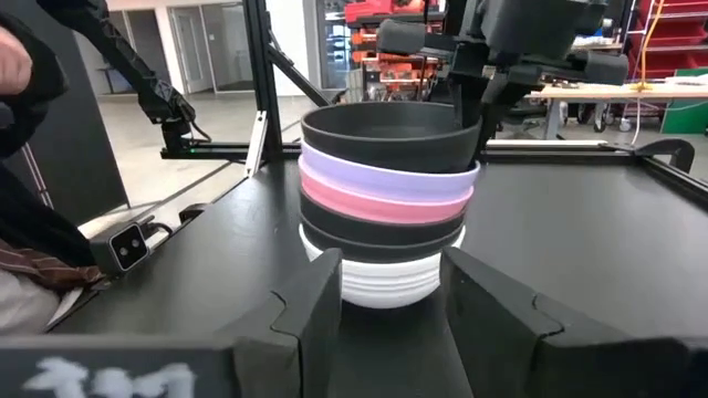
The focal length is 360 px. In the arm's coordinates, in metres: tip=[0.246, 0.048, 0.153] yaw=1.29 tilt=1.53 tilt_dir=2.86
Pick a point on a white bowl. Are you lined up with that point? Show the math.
White bowl: pixel (382, 286)
Where the gripper would land if it went straight down: below the image
Error right in the image ≈ 0.004 m
Error up in the image ≈ 0.126 m
Image right, in the arm's axes = (cos(yaw), sin(yaw)) = (cos(1.29), sin(1.29)) = (0.277, 0.961)
Image up, in the arm's axes = (-sin(yaw), cos(yaw)) = (-0.961, 0.277)
Move = error right × image right + error up × image up = 0.004 × (0.277, 0.961) + 0.126 × (-0.961, 0.277) = (-0.120, 0.039) m
Goal = tip + move = (0.246, 0.048) + (-0.120, 0.039) = (0.126, 0.087) m
Distance to move = √((-0.120)² + 0.039²) = 0.126 m
Lined up (within 0.02 m)? 0.126 ≥ 0.02, so no
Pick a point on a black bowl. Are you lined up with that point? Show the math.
Black bowl: pixel (362, 231)
Where the gripper would land if it went straight down: below the image
Error right in the image ≈ -0.009 m
Error up in the image ≈ 0.131 m
Image right, in the arm's axes = (cos(yaw), sin(yaw)) = (cos(1.29), sin(1.29)) = (0.277, 0.961)
Image up, in the arm's axes = (-sin(yaw), cos(yaw)) = (-0.961, 0.277)
Move = error right × image right + error up × image up = -0.009 × (0.277, 0.961) + 0.131 × (-0.961, 0.277) = (-0.128, 0.028) m
Goal = tip + move = (0.246, 0.048) + (-0.128, 0.028) = (0.118, 0.076) m
Distance to move = √((-0.128)² + 0.028²) = 0.131 m
Lined up (within 0.02 m)? 0.131 ≥ 0.02, so no
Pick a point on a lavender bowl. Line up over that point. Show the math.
Lavender bowl: pixel (367, 180)
Where the gripper would land if it went straight down: below the image
Error right in the image ≈ -0.003 m
Error up in the image ≈ 0.129 m
Image right, in the arm's axes = (cos(yaw), sin(yaw)) = (cos(1.29), sin(1.29)) = (0.277, 0.961)
Image up, in the arm's axes = (-sin(yaw), cos(yaw)) = (-0.961, 0.277)
Move = error right × image right + error up × image up = -0.003 × (0.277, 0.961) + 0.129 × (-0.961, 0.277) = (-0.125, 0.033) m
Goal = tip + move = (0.246, 0.048) + (-0.125, 0.033) = (0.121, 0.081) m
Distance to move = √((-0.125)² + 0.033²) = 0.129 m
Lined up before the move (within 0.02 m)? 0.129 ≥ 0.02, so no
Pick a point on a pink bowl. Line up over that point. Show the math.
Pink bowl: pixel (367, 208)
Where the gripper would land if it went straight down: below the image
Error right in the image ≈ -0.004 m
Error up in the image ≈ 0.129 m
Image right, in the arm's axes = (cos(yaw), sin(yaw)) = (cos(1.29), sin(1.29)) = (0.277, 0.961)
Image up, in the arm's axes = (-sin(yaw), cos(yaw)) = (-0.961, 0.277)
Move = error right × image right + error up × image up = -0.004 × (0.277, 0.961) + 0.129 × (-0.961, 0.277) = (-0.125, 0.032) m
Goal = tip + move = (0.246, 0.048) + (-0.125, 0.032) = (0.121, 0.080) m
Distance to move = √((-0.125)² + 0.032²) = 0.129 m
Lined up before the move (within 0.02 m)? 0.129 ≥ 0.02, so no
